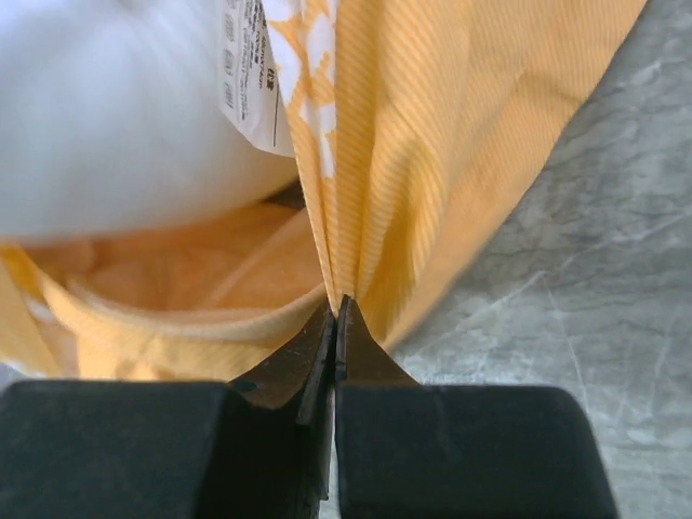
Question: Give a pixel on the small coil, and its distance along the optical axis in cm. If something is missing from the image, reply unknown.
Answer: unknown

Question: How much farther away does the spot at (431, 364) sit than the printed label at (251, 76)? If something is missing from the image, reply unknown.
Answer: Roughly 11.0 cm.

